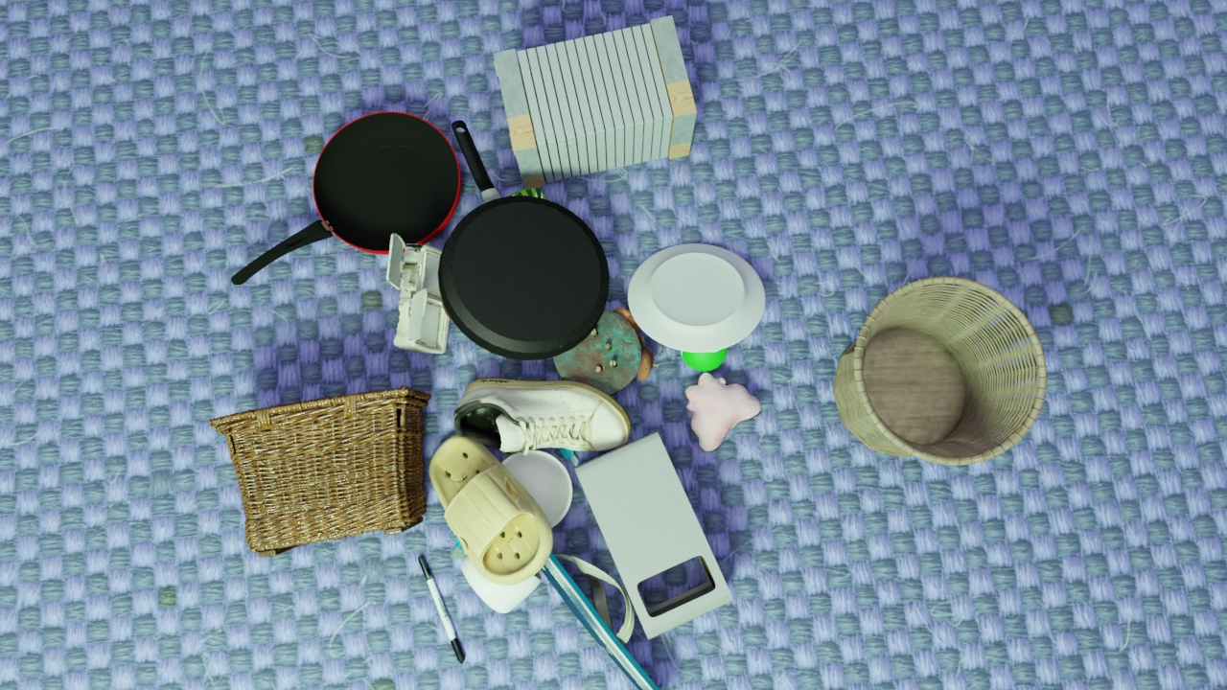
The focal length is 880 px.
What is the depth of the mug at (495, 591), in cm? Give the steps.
Opposite edges: (460, 564), (539, 585)
Actual span across the line of sight ≈ 10.6 cm
Span in pixels = sqrt((539 - 460)^2 + (585 - 564)^2) = 82 px
Depth = focal length * actual span / span in pixels = 880 * 10.6 / 82 = 113.8 cm
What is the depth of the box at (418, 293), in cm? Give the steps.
Opposite edges: (400, 235), (412, 351)
Actual span across the line of sight ≈ 15.4 cm
Span in pixels = sqrt((412 - 400)^2 + (351 - 235)^2) = 117 px
Depth = focal length * actual span / span in pixels = 880 * 15.4 / 117 = 115.8 cm
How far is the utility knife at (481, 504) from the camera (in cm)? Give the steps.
Opposite edges: (506, 475), (456, 538)
Actual span across the line of sight ≈ 11.0 cm
Span in pixels = sqrt((506 - 456)^2 + (538 - 475)^2) = 80 px
Depth = focal length * actual span / span in pixels = 880 * 11.0 / 80 = 121.0 cm
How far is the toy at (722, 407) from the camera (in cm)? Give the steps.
Opposite edges: (701, 448), (758, 399)
Actual span across the line of sight ≈ 10.2 cm
Span in pixels = sqrt((758 - 701)^2 + (448 - 399)^2) = 75 px
Depth = focal length * actual span / span in pixels = 880 * 10.2 / 75 = 119.7 cm
